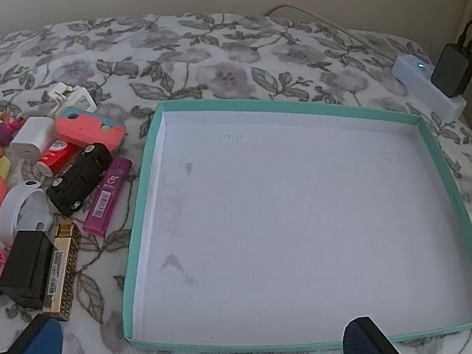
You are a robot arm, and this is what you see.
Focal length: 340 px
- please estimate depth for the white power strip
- around 36.5cm
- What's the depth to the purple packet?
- around 28.1cm
